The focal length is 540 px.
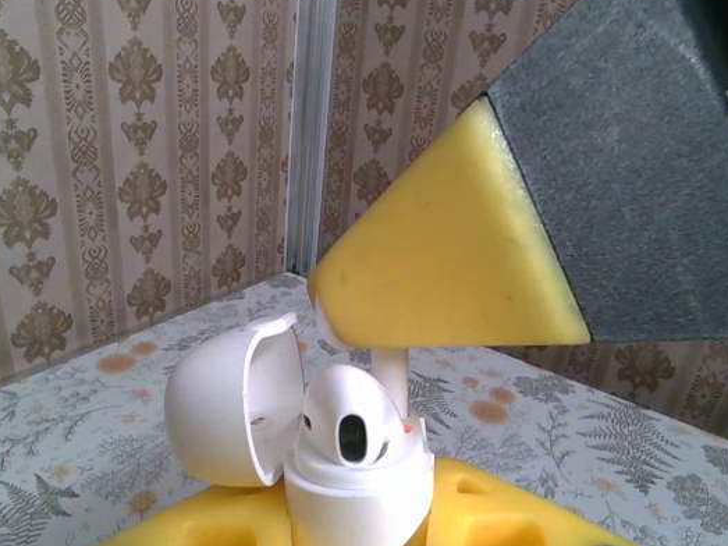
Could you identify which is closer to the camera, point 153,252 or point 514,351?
point 153,252

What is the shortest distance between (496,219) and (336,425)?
1.31 inches

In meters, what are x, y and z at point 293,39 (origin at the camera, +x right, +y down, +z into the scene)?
(-0.102, -0.335, 0.787)

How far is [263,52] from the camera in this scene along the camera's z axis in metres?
0.749

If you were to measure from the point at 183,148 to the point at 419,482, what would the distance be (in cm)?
68.3

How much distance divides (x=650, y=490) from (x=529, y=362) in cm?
27.4

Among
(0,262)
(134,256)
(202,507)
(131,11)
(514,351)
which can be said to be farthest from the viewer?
(514,351)

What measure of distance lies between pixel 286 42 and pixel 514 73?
2.559 feet

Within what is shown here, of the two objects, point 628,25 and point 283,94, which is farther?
point 283,94

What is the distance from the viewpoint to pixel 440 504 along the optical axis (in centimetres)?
7.1

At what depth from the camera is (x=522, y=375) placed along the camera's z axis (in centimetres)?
65.9

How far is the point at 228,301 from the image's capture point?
758mm

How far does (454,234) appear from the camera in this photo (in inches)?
2.92

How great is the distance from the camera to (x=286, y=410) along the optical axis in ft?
0.259

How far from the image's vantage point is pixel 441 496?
0.242 ft

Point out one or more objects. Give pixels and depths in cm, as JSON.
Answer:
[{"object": "white charging case", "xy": [351, 528], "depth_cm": 6.5}, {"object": "lid", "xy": [224, 403], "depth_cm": 6.5}]

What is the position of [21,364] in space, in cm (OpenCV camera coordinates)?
(-37.6, 10.0, 57.7)

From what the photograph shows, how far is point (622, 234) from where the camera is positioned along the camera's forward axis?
0.071 meters
